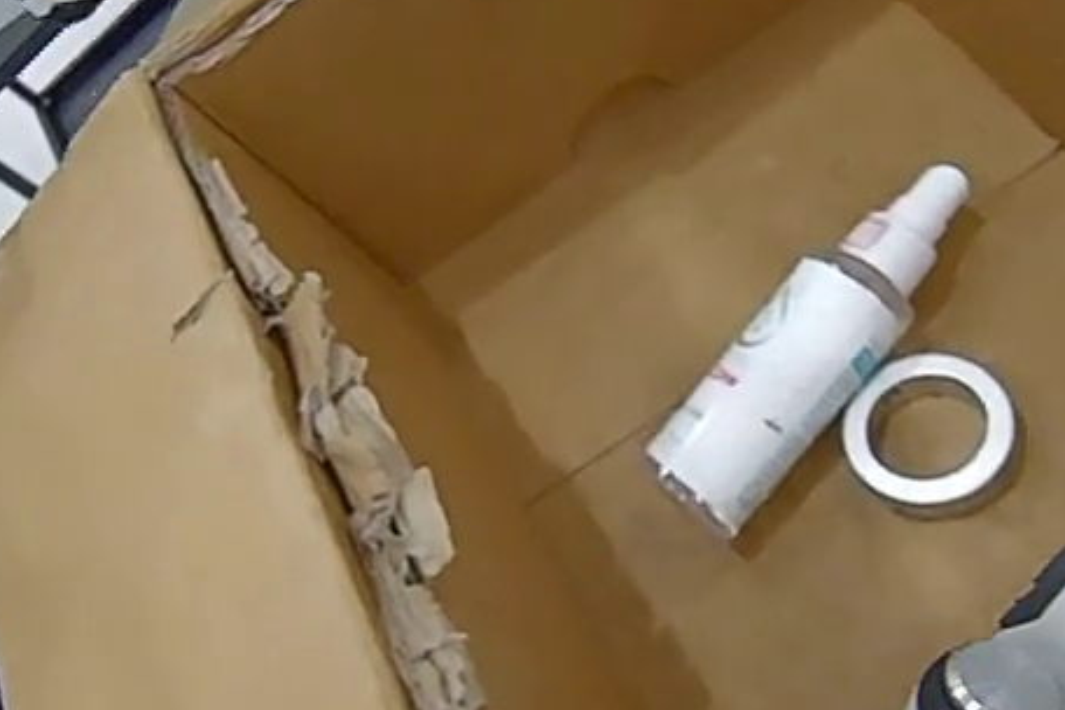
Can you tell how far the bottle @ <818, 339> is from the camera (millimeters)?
around 344 millimeters
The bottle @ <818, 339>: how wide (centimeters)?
around 3.9 centimeters
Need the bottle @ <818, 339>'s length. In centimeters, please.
around 14.0 centimeters
